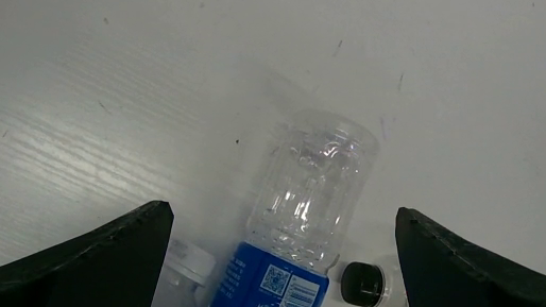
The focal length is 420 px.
Operator: Is the gripper's horizontal pixel coordinate smaller or larger than the white cap at column 185, row 258's, when x is measured from the right edge of the camera image?
Robot: Smaller.
Operator: Suppose the picture is shown in a mirror. Does the white cap at column 185, row 258 then appear on the left?
Robot: No.
